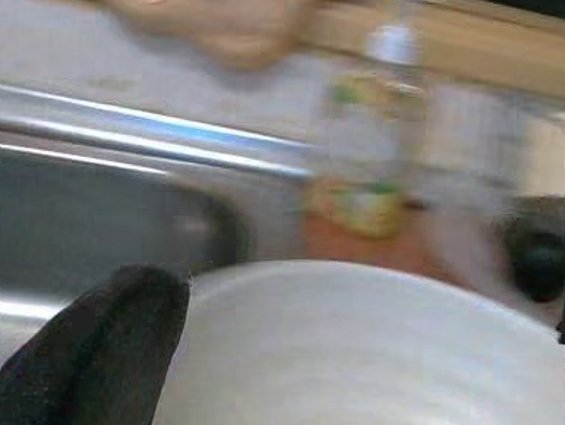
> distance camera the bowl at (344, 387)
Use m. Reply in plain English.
The z-distance from the camera to the bowl at (344, 387) is 0.206m.
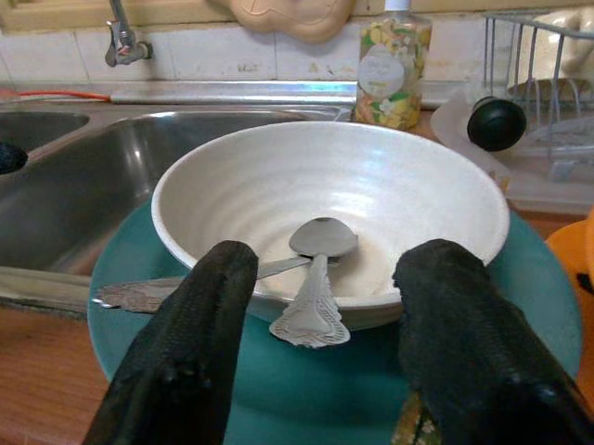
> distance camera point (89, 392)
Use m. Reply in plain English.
The z-distance from the camera to point (89, 392) is 0.170m.
